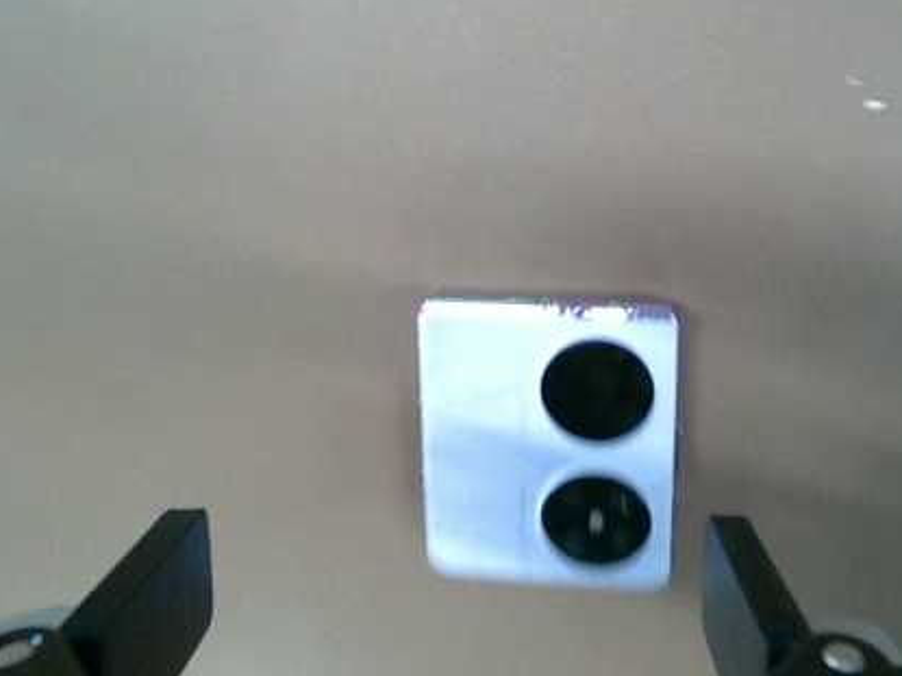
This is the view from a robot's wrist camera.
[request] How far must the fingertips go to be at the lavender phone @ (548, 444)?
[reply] about 8.0cm
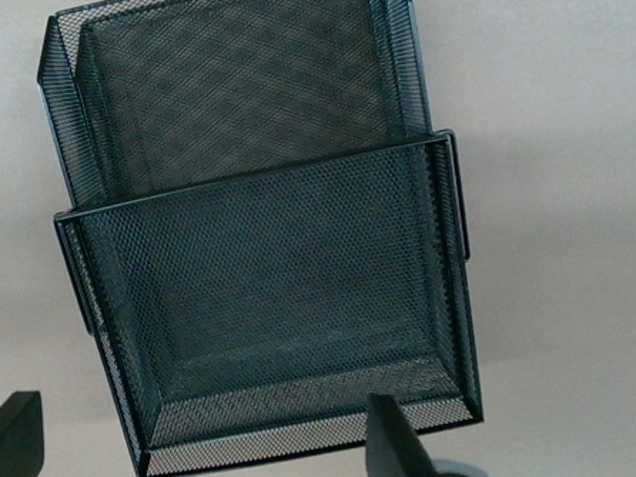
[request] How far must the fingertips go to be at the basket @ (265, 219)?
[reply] about 33.3cm
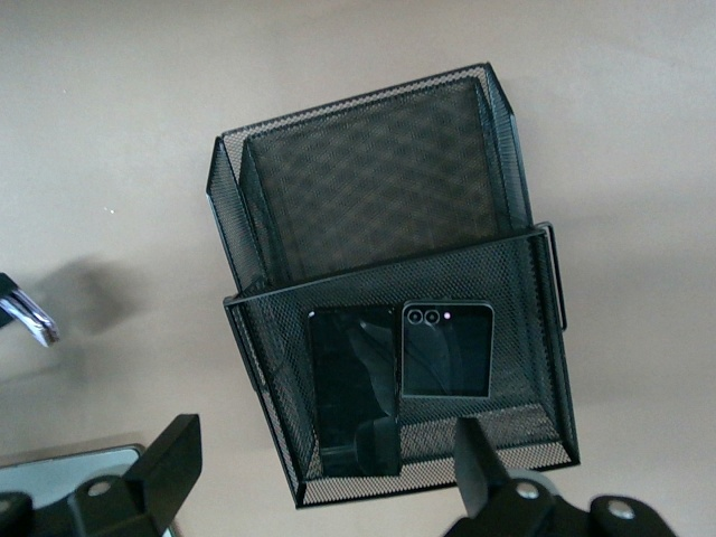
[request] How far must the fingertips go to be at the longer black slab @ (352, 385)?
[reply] about 20.4cm
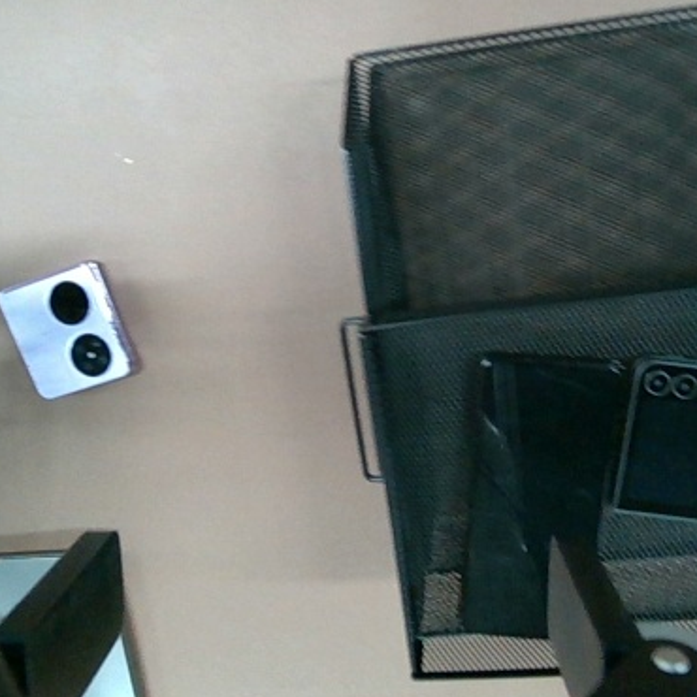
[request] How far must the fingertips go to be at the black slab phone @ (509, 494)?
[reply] about 23.1cm
